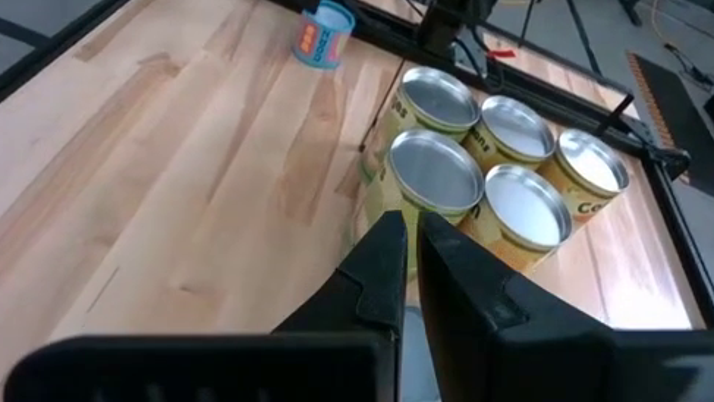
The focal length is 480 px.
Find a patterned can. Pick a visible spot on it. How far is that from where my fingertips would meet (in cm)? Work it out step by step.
Where the fingertips would meet: at (422, 237), depth ≈ 10.9 cm
Patterned can: at (510, 138), depth ≈ 36.5 cm
Forward = object depth - fingertip depth = 36.5 - 10.9 = 25.6 cm
Right of the fingertips ≈ 9.3 cm
Down from the fingertips ≈ -3.1 cm
Distance = √(forward² + right² + down²) = √(25.6² + 9.3² + (-3.1)²) = 27.4 cm
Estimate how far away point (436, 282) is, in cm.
8.2
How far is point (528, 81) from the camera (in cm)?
71.5
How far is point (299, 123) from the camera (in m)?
0.50
